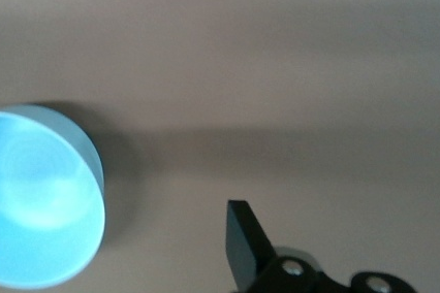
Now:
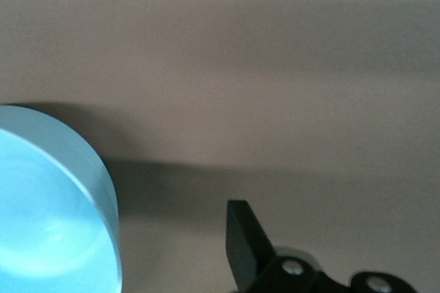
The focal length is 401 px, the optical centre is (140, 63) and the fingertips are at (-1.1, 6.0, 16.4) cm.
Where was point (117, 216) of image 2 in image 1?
[103, 183]
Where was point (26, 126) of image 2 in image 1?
[44, 116]
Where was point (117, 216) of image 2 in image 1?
[103, 183]
